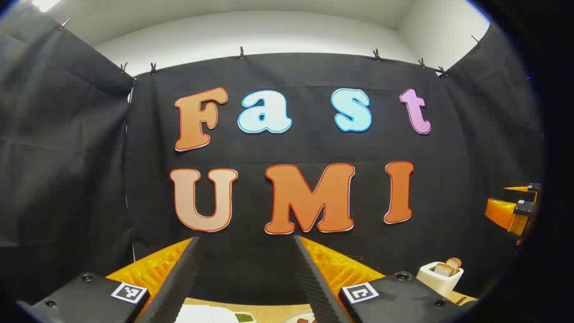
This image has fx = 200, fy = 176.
depth of the spot at [140, 154] (cm) ... 78.2
nearer item, the spot at [331, 181] vs the spot at [160, 88] ... spot at [331, 181]
measured depth of the spot at [366, 189] (cm) ... 72.9
the spot at [137, 113] to the spot at [366, 189] dist (cm) ... 117.6
closest between the spot at [357, 258] and the spot at [196, 44] ... spot at [357, 258]
the spot at [137, 113] distance from viewpoint (cm) ... 81.1
